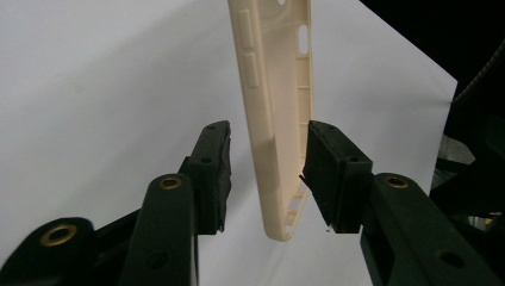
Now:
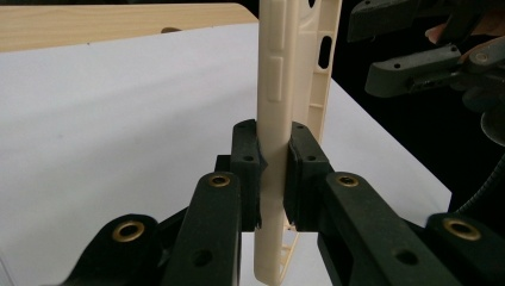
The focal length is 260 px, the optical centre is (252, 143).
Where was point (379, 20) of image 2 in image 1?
moved
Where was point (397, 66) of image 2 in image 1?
moved
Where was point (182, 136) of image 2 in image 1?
[135, 72]
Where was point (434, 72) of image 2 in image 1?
moved
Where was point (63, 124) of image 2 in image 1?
out of view
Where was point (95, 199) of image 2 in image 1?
[45, 165]
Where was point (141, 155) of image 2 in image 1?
[88, 104]
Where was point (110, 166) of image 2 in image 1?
[52, 124]
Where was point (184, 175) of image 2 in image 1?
[145, 118]
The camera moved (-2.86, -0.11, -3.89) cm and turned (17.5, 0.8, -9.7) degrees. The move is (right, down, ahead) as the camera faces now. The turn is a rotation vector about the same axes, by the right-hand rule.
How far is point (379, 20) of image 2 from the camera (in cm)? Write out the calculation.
Match in image 1: it moved, so can't triangulate
Depth ~ 15.7 cm
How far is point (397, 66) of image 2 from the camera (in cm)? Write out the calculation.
Match in image 1: it moved, so can't triangulate
Depth ~ 13.3 cm
